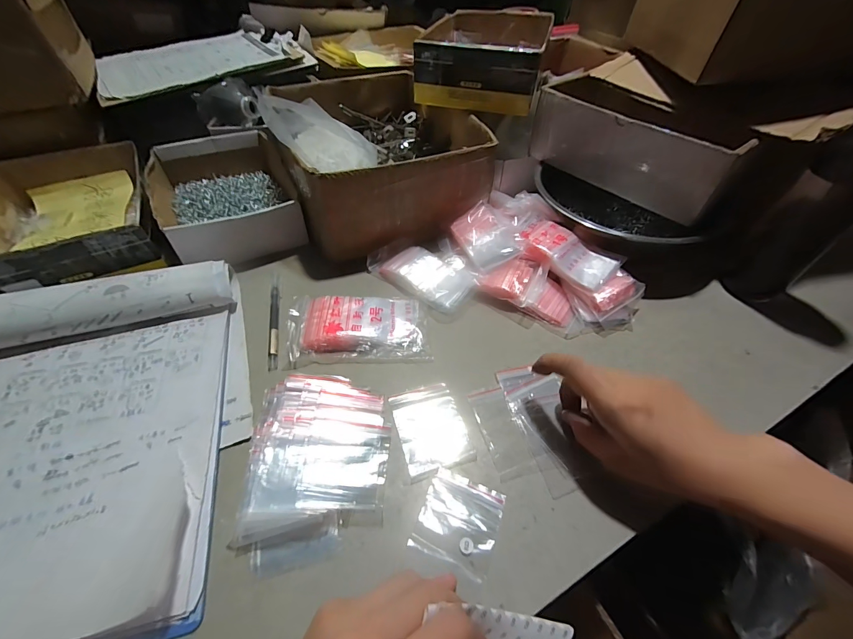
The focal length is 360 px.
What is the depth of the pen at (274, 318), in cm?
40.5
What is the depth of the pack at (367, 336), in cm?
38.9
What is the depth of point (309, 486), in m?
0.292
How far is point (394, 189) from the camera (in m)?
0.493
